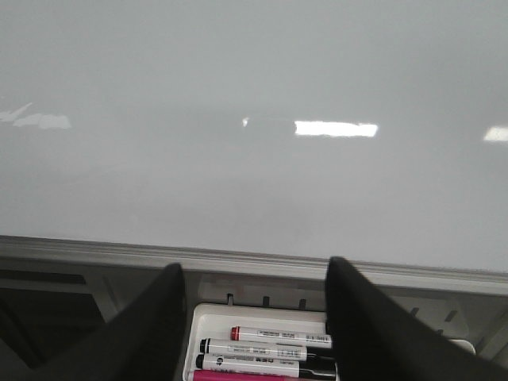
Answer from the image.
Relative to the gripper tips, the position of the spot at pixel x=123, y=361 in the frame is lower.
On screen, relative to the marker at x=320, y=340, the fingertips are higher.
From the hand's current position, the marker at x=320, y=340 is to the right.
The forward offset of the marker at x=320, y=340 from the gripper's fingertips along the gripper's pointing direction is 23.2 cm.
